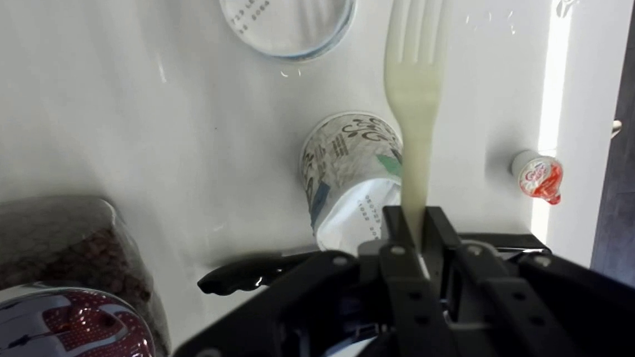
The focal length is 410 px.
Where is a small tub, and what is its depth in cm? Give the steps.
Location: (524, 164)
Edges: (530, 197), (545, 155)
Span in pixels = sqrt((545 - 530)**2 + (197 - 155)**2) = 45 px
Physical span ~ 3.4 cm
Distance from the camera = focal length * physical span / span in pixels = 410 * 3.4 / 45 = 31.0 cm
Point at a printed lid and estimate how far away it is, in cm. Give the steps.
Location: (541, 179)
Edges: (518, 177), (560, 181)
Span in pixels = sqrt((560 - 518)**2 + (181 - 177)**2) = 42 px
Physical span ~ 3.3 cm
Distance from the camera = focal length * physical span / span in pixels = 410 * 3.3 / 42 = 32.2 cm
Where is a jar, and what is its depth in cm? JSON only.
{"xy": [60, 218], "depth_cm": 26.8}
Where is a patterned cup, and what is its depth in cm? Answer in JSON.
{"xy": [347, 168], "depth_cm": 24.5}
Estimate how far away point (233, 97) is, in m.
0.311
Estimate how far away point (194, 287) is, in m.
0.373
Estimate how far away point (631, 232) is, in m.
1.496
